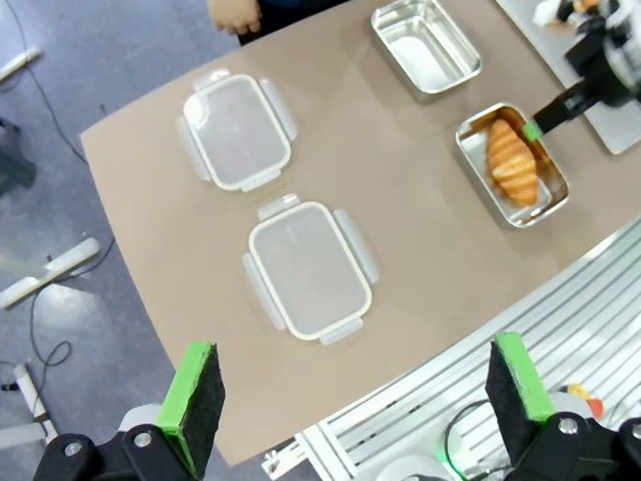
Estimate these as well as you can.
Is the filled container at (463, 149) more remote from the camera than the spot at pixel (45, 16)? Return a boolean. False
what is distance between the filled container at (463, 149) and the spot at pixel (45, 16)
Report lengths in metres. 2.130
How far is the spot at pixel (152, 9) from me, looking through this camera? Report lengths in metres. 1.855
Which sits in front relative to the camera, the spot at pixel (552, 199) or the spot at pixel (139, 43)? spot at pixel (552, 199)
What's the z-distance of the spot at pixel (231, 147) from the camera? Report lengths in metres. 0.749
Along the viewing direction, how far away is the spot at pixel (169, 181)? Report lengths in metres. 0.742
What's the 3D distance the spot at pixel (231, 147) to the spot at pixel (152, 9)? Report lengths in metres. 1.515
